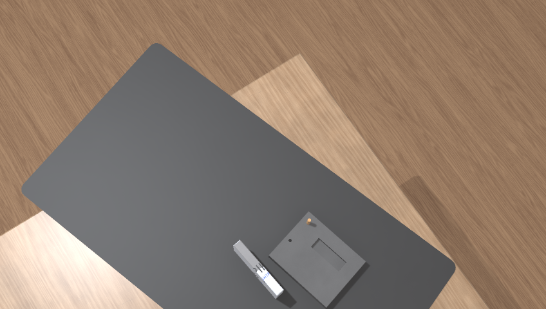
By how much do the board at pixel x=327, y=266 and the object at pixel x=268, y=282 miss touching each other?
1.8 cm
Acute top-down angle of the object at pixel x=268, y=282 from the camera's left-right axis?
49°
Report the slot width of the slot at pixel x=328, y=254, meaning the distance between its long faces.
1.7 cm
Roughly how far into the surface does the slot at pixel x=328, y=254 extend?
0.6 cm
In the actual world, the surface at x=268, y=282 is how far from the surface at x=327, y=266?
9.0 cm
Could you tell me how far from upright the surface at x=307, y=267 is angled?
90°
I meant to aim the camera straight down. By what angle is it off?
17°
